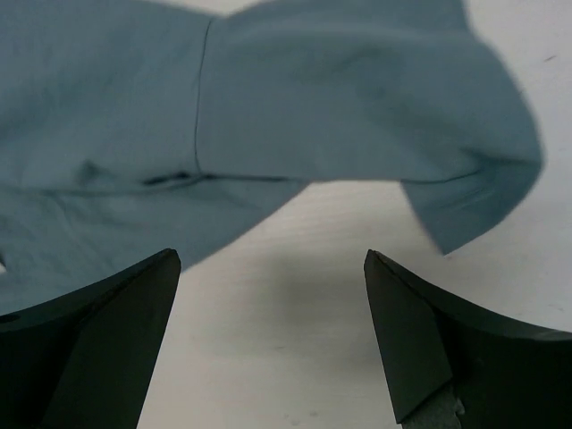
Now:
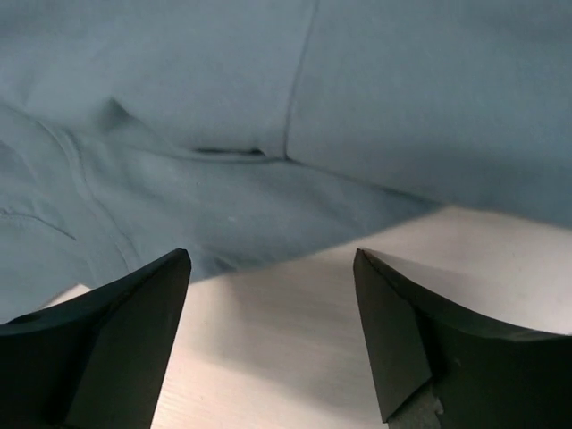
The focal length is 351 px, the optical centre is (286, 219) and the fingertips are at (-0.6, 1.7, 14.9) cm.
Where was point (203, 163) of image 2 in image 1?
[152, 193]
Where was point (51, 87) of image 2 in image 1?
[39, 166]
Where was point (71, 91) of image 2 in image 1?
[55, 165]
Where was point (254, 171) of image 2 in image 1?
[187, 190]
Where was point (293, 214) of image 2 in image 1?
[218, 213]
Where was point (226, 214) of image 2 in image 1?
[174, 224]
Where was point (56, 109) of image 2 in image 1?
[45, 180]
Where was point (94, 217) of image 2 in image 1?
[81, 252]
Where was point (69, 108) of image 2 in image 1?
[55, 177]
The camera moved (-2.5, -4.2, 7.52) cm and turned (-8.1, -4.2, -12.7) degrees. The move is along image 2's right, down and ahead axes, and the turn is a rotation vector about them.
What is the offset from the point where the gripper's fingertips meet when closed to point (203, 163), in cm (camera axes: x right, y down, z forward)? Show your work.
In image 1: (152, 193)
Lens distortion: small
Without the rotation = (152, 193) rotated by (8.1, 4.2, 12.7) degrees = (192, 118)
Parallax in y = 118 - 163 = -45 px
Pixels from centre = 118 - 219 = -101 px
Depth = (focal length * move down - pixels from centre * move ahead) / parallax = (351 * (-4.2) - (-101) * 7.52) / (-45) = (-1474.2 - (-759.52)) / (-45) = -714.68 / (-45) = 15.9 cm
Right of the camera = (x - centre x) * depth / focal length = (203 - 286) * 15.9 / 351 = -3.8 cm
Down from the camera = (y - centre y) * depth / focal length = (163 - 219) * 15.9 / 351 = -2.5 cm
Offset = (right, down, depth) - fingertips = (-3.8, -2.5, 15.9) - (-0.6, 1.7, 14.9) = (-3.2, -4.2, 1.0) cm
Between the fingers? no
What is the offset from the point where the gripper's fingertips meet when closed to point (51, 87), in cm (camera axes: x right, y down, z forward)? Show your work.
In image 1: (39, 166)
Lens distortion: small
Without the rotation = (39, 166) rotated by (8.1, 4.2, 12.7) degrees = (89, 67)
Parallax in x = 89 - 51 = 38 px
Pixels from centre = 89 - 286 = -197 px
Depth = (focal length * move right - pixels from centre * move ahead) / parallax = (351 * (-2.5) - (-197) * 7.52) / 38 = (-877.5 - (-1481.44)) / 38 = 603.94 / 38 = 15.9 cm
Right of the camera ~ -10.8 cm
Down from the camera ~ -6.1 cm
Offset = (right, down, depth) - fingertips = (-10.8, -6.1, 15.9) - (-0.6, 1.7, 14.9) = (-10.2, -7.8, 1.0) cm
Between the fingers? no
